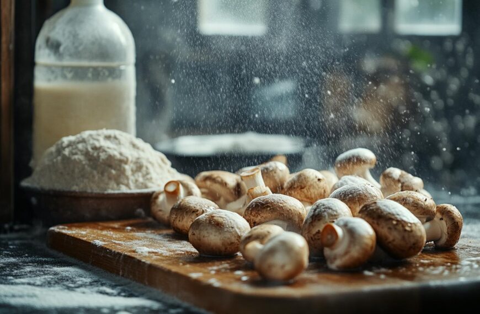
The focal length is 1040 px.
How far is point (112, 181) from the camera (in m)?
1.014
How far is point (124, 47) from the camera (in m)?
1.132
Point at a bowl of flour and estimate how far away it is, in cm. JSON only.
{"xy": [97, 177], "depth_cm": 101.1}
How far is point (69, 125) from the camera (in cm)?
110.2
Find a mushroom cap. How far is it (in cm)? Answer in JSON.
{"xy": [394, 228], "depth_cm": 79.8}
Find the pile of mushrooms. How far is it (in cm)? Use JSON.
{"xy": [308, 214], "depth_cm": 84.0}
